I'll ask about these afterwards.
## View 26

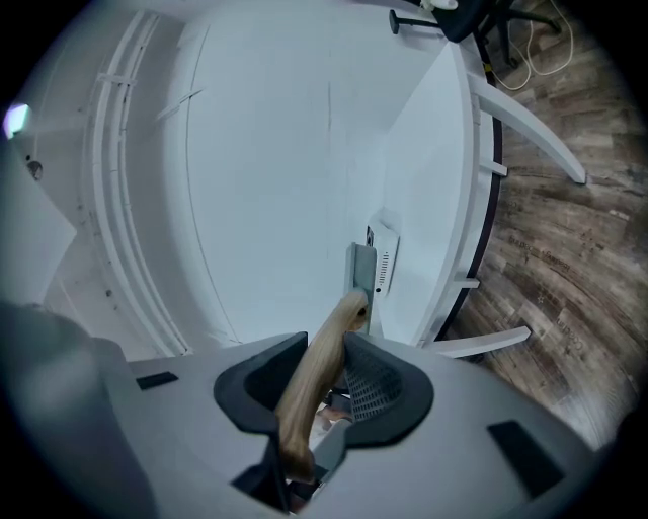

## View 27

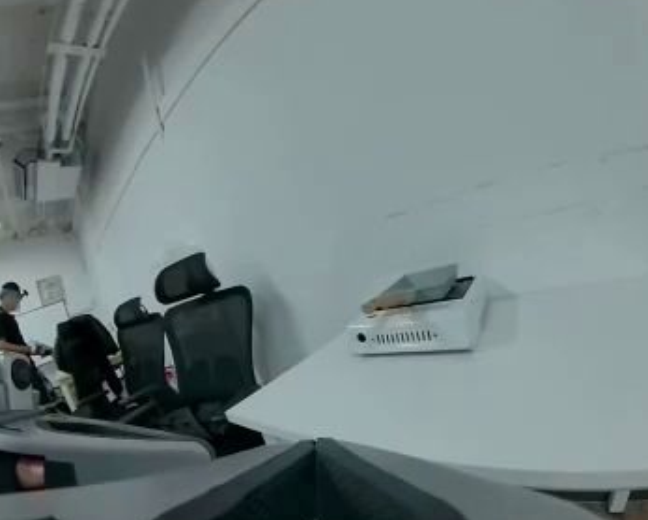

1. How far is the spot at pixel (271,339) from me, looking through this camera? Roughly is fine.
139cm
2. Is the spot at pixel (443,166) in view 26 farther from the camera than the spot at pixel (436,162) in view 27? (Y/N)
N
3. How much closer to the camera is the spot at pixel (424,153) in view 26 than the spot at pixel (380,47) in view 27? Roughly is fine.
48cm
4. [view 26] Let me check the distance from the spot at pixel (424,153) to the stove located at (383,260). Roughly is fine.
38cm
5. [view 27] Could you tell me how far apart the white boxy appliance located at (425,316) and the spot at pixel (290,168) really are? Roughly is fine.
80cm
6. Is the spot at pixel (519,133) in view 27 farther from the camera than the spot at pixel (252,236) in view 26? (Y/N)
N
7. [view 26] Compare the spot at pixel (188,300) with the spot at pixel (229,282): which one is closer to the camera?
the spot at pixel (229,282)
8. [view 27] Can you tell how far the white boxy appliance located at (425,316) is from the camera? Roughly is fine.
53cm
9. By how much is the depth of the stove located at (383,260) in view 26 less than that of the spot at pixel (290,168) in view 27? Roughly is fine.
53cm
